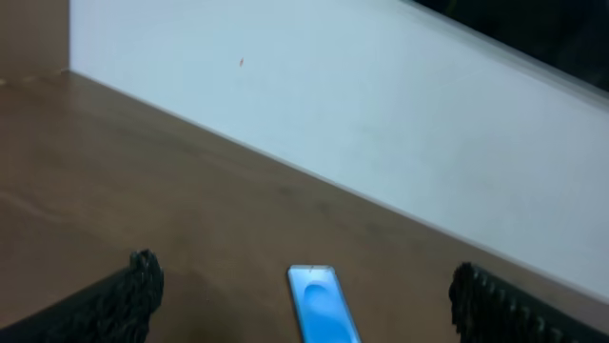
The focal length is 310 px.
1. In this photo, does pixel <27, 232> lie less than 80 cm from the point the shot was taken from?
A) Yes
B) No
A)
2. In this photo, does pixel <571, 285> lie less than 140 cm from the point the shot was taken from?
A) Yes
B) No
A)
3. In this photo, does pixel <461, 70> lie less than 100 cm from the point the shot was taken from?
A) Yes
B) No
A)
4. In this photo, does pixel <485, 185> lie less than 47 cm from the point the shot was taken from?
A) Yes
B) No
B)
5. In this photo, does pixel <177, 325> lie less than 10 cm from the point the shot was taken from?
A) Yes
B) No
B)
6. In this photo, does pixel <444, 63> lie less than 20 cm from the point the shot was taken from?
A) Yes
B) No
B)
